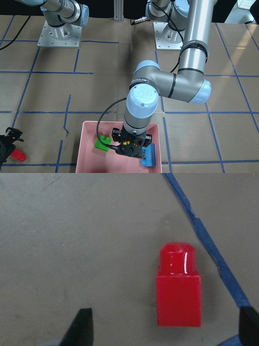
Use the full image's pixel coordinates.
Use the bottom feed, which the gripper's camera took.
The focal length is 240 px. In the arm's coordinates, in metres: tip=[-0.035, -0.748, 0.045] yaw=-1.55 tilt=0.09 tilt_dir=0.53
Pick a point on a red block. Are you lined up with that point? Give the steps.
Red block: at (178, 290)
Where the gripper would land: (164, 307)
Gap right in the picture ≈ 0.010 m
Gap up in the picture ≈ 0.013 m
Picture right, in the arm's axes = (cos(yaw), sin(yaw)) = (cos(-1.55), sin(-1.55)) = (0.021, -1.000)
Picture up, in the arm's axes = (-sin(yaw), cos(yaw)) = (1.000, 0.021)
Move = gap right * picture right + gap up * picture up = 0.010 * (0.021, -1.000) + 0.013 * (1.000, 0.021) = (0.013, -0.010) m
Goal = tip + move = (-0.035, -0.748) + (0.013, -0.010) = (-0.022, -0.758) m
Distance to move = sqrt(0.013^2 + (-0.010)^2) = 0.016 m
Lined up (within 0.02 m)? 0.016 < 0.02, so yes
